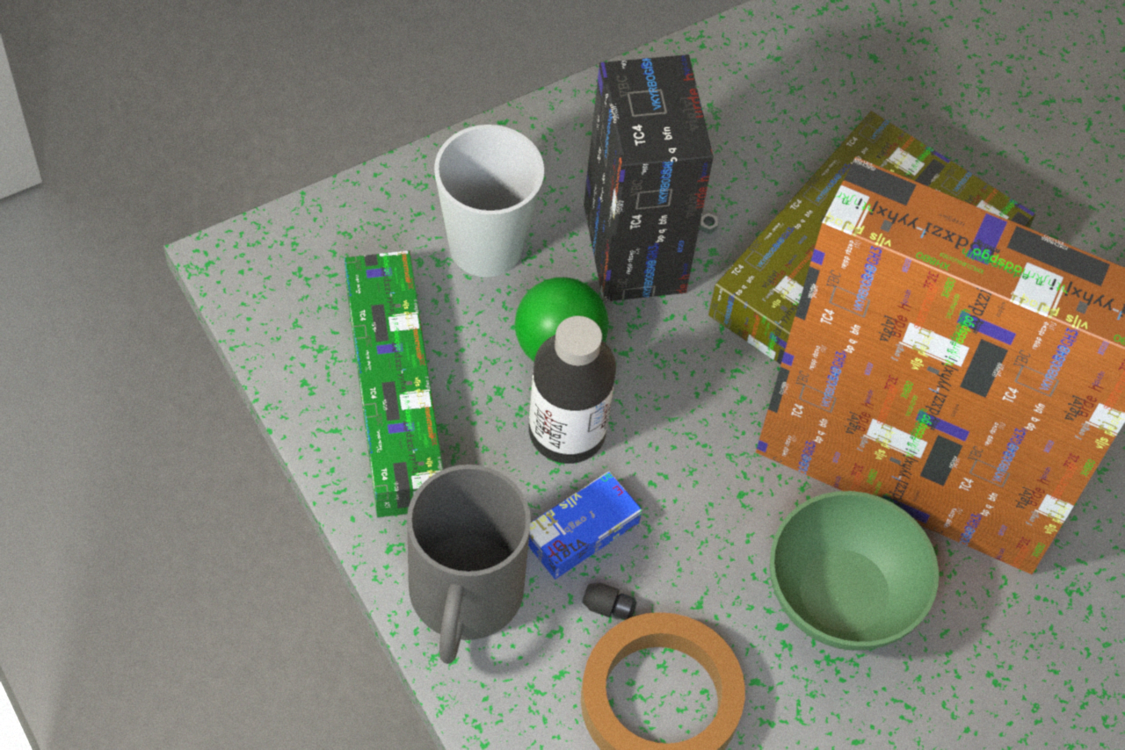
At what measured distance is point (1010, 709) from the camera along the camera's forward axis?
4.521ft

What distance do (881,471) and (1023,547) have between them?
0.356 feet

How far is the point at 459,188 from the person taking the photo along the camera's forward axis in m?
1.507

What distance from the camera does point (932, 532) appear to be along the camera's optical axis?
1.440 meters

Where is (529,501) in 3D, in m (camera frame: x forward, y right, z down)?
(1.435, -0.023, 0.087)

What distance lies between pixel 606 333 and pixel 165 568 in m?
1.071

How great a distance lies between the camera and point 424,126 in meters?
2.713

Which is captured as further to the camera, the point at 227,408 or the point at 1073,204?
the point at 227,408

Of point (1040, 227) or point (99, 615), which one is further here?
point (99, 615)

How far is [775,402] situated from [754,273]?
0.128 m

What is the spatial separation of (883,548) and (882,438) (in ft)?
0.294

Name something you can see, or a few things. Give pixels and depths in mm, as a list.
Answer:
- mug [467, 538]: 1414 mm
- cup [488, 184]: 1518 mm

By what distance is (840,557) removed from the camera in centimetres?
142.2

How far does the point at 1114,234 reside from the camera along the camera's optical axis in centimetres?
157.4

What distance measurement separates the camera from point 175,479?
8.001 ft

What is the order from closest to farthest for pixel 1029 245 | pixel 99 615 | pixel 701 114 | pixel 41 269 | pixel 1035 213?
1. pixel 1029 245
2. pixel 701 114
3. pixel 1035 213
4. pixel 99 615
5. pixel 41 269

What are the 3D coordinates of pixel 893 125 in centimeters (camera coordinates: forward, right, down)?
(155.9, 24.9, -18.8)

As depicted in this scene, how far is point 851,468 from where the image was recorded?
55.96 inches
